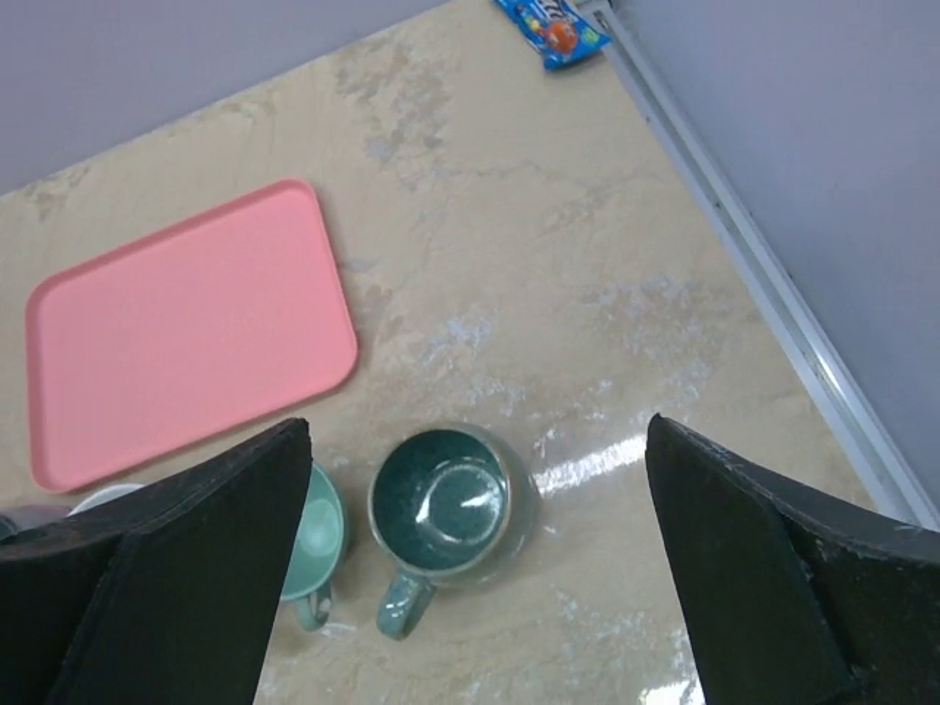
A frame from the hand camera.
1. How much left-right adjustment before the fingers are lined up with the small teal cup near x=317, y=544? Answer in a sentence.
The left-right offset of the small teal cup near x=317, y=544 with respect to the end effector is 12.3 cm to the left.
2. How far is the pink tray near x=210, y=323 from my fingertips? Answer in a sentence.
Distance from the claw tips to the pink tray near x=210, y=323 is estimated at 44.4 cm.
3. Along the direction of approach, how far does the speckled green mug near x=451, y=495 lie ahead of the tips? Answer in a sentence.
Along where the gripper points, the separation between its tips and the speckled green mug near x=451, y=495 is 10.5 cm.
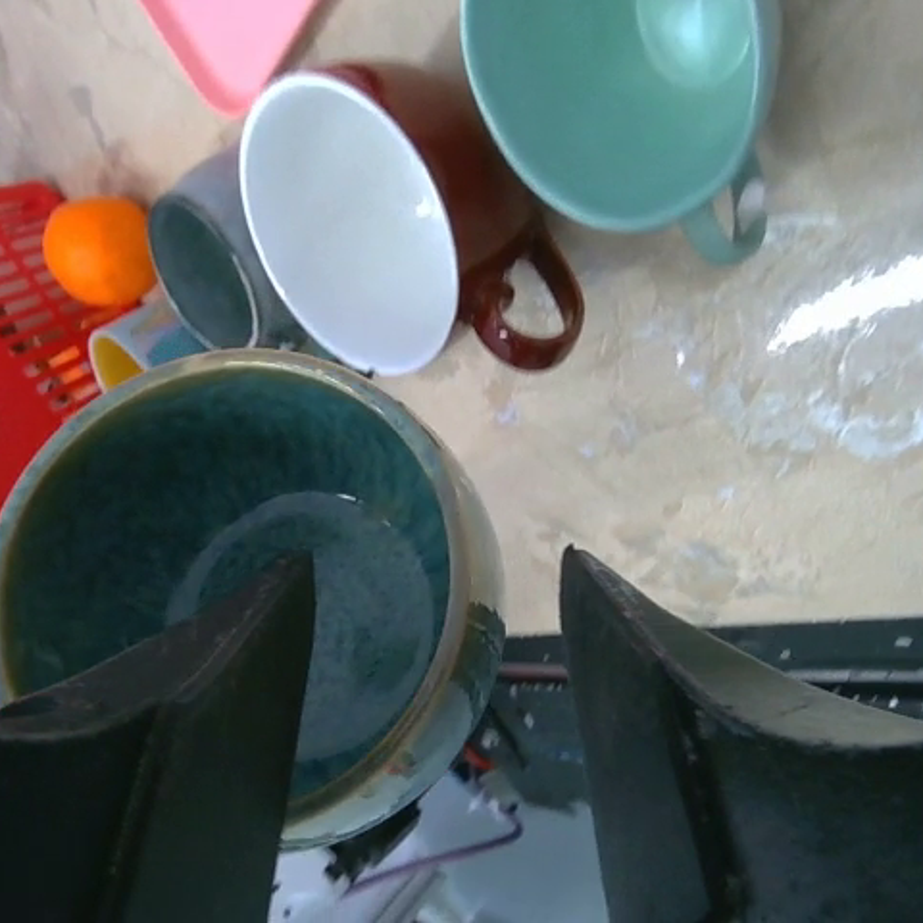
4. How much left-right adjustment before the fingers are lined up with the small teal cup near x=623, y=106? Answer in a sentence.
The left-right offset of the small teal cup near x=623, y=106 with respect to the end effector is 5.8 cm to the right.
5. How far is the small teal dish near x=233, y=460 from my fingertips? Answer in a sentence.
Distance from the claw tips to the small teal dish near x=233, y=460 is estimated at 5.1 cm.
6. Along the direction of approach, how far does the small teal cup near x=623, y=106 lie ahead of the tips? Answer in a sentence.
Along where the gripper points, the separation between its tips and the small teal cup near x=623, y=106 is 16.1 cm.
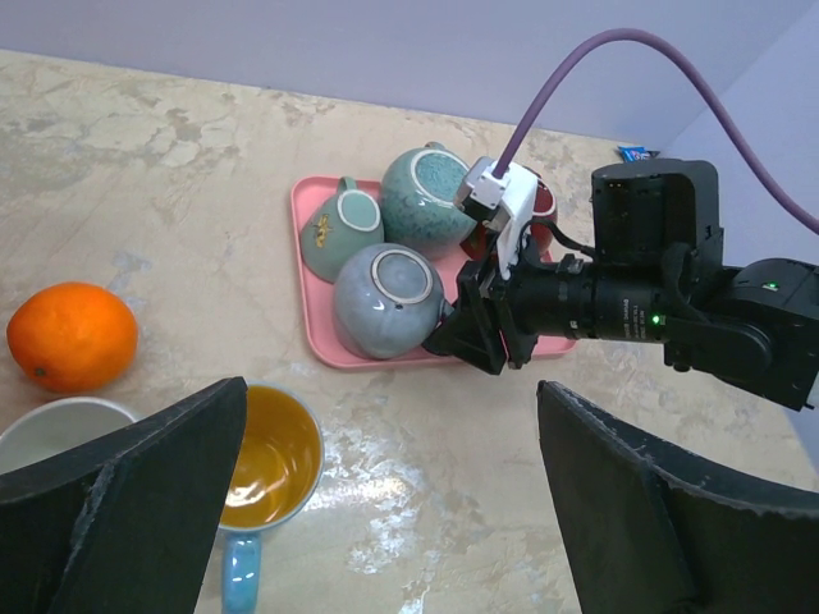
7. How much left-right adjustment before the fingers are lined up with the pink tray near x=311, y=191? Answer in a sentence.
The left-right offset of the pink tray near x=311, y=191 with respect to the end effector is 10.3 cm to the left.
8. How far is the orange near x=72, y=335 from my fingertips? Answer in a sentence.
Distance from the claw tips to the orange near x=72, y=335 is estimated at 27.7 cm.
9. Along the direction of approach, how far does the mug near x=346, y=224 lie ahead of the tips? Answer in a sentence.
Along where the gripper points, the separation between its tips and the mug near x=346, y=224 is 27.9 cm.
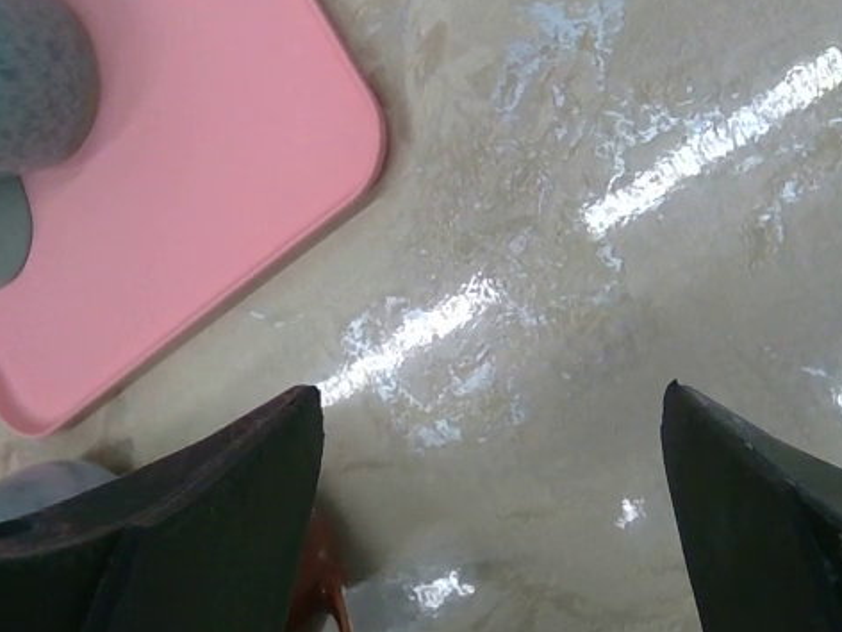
10. How much left-right adjustment before the fingers are lined up with the pink tray near x=238, y=136? Answer in a sentence.
The left-right offset of the pink tray near x=238, y=136 with respect to the end effector is 12.4 cm to the left.
11. How far is the mug near x=4, y=61 from my fingertips? Answer in a sentence.
Distance from the claw tips to the mug near x=4, y=61 is estimated at 30.0 cm.
12. Along the direction of approach, how far does the pink tray near x=238, y=136 lie ahead of the tips? Answer in a sentence.
Along where the gripper points, the separation between its tips and the pink tray near x=238, y=136 is 20.3 cm.
